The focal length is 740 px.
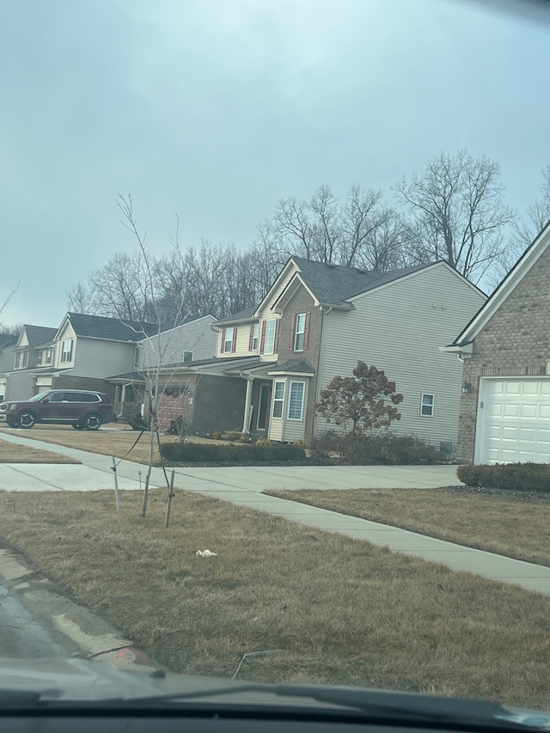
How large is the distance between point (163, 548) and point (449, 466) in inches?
612

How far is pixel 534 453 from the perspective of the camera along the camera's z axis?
18172mm

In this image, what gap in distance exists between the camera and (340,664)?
4656 mm

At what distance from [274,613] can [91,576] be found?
1.95 meters

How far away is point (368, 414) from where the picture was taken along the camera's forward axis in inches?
906

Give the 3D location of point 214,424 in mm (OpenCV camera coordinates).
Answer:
(-2709, 2613, 33031)

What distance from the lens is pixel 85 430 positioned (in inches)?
1315

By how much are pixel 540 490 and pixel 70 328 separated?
39.3m

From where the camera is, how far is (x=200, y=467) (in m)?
17.6

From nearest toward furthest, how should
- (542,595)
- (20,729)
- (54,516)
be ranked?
(20,729) < (542,595) < (54,516)

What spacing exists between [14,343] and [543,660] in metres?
74.1

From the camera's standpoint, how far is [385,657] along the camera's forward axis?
4773mm

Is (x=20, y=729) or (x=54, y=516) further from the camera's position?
(x=54, y=516)

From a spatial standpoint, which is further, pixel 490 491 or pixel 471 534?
pixel 490 491

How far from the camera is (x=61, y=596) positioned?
6207 millimetres

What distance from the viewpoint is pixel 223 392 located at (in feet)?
109

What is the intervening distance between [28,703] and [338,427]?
84.2ft

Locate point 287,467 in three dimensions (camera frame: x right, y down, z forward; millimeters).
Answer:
(323, 2607, 19156)

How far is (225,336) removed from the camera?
38.8m

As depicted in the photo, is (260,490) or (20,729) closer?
(20,729)

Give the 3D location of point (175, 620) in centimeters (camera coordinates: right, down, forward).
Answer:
(-73, 188, 545)

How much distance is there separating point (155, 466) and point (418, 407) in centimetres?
1586

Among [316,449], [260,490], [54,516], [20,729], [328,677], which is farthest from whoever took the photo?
[316,449]
